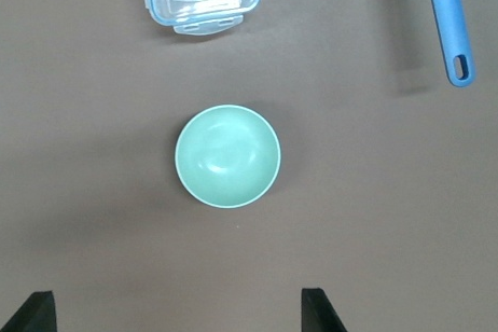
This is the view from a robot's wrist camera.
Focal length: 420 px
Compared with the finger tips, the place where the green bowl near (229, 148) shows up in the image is higher.
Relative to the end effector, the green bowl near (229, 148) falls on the right.
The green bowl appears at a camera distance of 58 centimeters.
